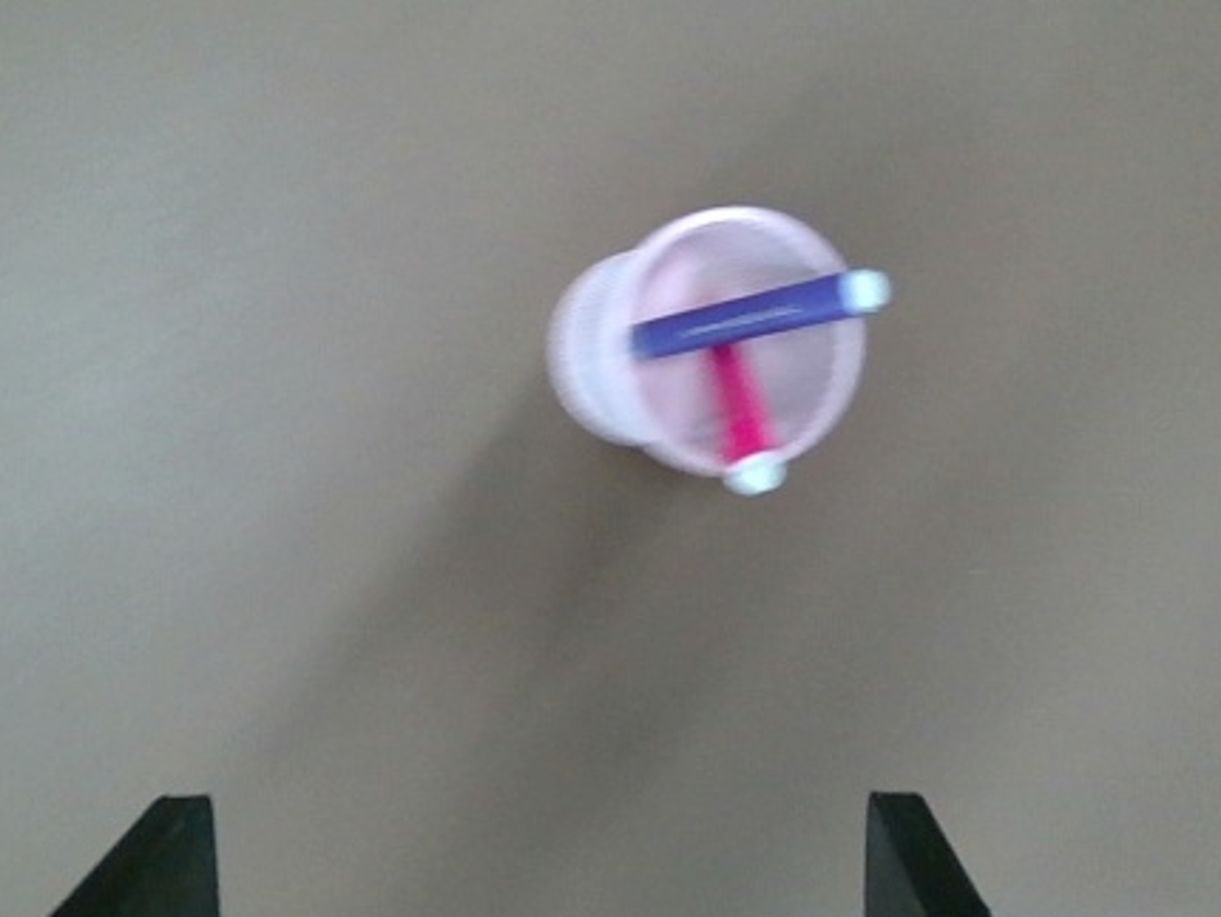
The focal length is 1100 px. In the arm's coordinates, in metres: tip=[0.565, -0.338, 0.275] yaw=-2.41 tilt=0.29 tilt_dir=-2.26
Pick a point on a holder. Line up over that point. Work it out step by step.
Holder: at (677, 413)
Going straight down, the gripper lands at: (384, 528)
Error right in the picture ≈ 0.098 m
Error up in the picture ≈ 0.048 m
Picture right, in the arm's axes = (cos(yaw), sin(yaw)) = (cos(-2.41), sin(-2.41)) = (-0.744, -0.668)
Picture up, in the arm's axes = (-sin(yaw), cos(yaw)) = (0.668, -0.744)
Move = error right × picture right + error up × picture up = 0.098 × (-0.744, -0.668) + 0.048 × (0.668, -0.744) = (-0.041, -0.101) m
Target = tip + move = (0.565, -0.338) + (-0.041, -0.101) = (0.524, -0.439) m
Length of the move = √((-0.041)² + (-0.101)²) = 0.109 m
Lined up to begin with (within 0.02 m)? 0.109 ≥ 0.02, so no
